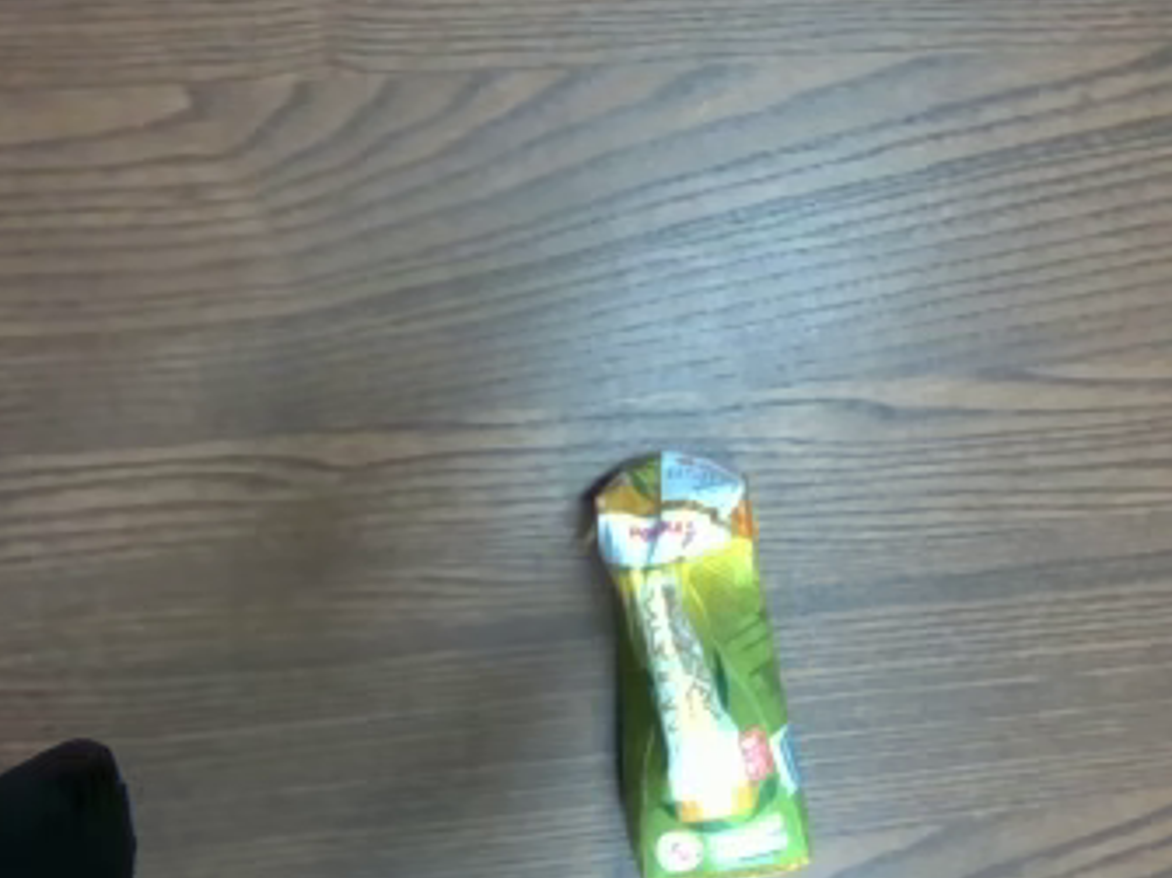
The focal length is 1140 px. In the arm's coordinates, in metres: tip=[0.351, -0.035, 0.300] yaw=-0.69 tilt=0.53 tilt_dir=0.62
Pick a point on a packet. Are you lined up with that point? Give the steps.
Packet: at (708, 767)
Where the gripper would land: (574, 549)
Error right in the image: about 0.041 m
Error up in the image: about -0.065 m
Image right, in the arm's axes = (cos(yaw), sin(yaw)) = (cos(-0.69), sin(-0.69)) = (0.771, -0.637)
Image up, in the arm's axes = (-sin(yaw), cos(yaw)) = (0.637, 0.771)
Move = error right * image right + error up * image up = 0.041 * (0.771, -0.637) + (-0.065) * (0.637, 0.771) = (-0.010, -0.076) m
Target = tip + move = (0.351, -0.035) + (-0.010, -0.076) = (0.341, -0.111) m
Length of the move = sqrt((-0.010)^2 + (-0.076)^2) = 0.077 m
Lined up (within 0.02 m)? 0.077 >= 0.02, so no
